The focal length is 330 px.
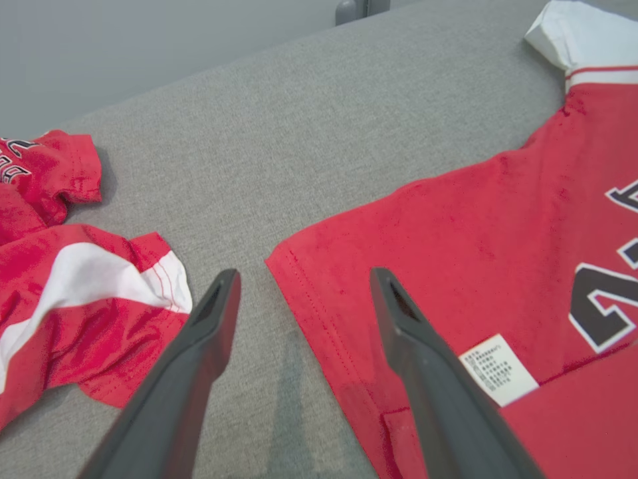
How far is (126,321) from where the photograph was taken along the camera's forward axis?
0.180 meters

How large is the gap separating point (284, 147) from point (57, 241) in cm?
16.1

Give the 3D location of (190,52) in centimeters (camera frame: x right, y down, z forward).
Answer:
(-21.2, -30.7, 53.9)

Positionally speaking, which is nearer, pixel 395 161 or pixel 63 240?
pixel 63 240

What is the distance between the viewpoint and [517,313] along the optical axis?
17.4cm

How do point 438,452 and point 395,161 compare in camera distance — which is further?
point 395,161

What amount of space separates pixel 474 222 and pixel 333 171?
0.321 ft

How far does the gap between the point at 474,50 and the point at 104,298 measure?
341 mm

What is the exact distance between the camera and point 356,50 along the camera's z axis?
305mm

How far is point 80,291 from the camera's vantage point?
164mm

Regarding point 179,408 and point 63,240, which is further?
point 63,240

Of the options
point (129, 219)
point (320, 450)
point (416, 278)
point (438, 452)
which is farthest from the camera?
point (129, 219)

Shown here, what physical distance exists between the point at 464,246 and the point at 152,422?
0.180 metres

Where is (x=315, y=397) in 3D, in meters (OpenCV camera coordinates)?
(-0.002, 0.084, 0.169)

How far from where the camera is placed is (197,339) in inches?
2.99

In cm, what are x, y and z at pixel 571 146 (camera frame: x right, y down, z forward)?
(16.9, -6.2, 21.7)

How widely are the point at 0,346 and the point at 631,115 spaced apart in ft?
1.423

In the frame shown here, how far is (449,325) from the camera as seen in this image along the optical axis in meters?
0.172

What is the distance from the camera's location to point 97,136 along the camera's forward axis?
0.283 metres

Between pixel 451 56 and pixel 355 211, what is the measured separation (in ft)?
0.623

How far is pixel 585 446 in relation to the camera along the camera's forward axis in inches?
5.54

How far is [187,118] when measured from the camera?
0.281 meters

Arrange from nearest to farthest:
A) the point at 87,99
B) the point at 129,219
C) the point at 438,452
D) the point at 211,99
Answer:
the point at 438,452
the point at 129,219
the point at 211,99
the point at 87,99
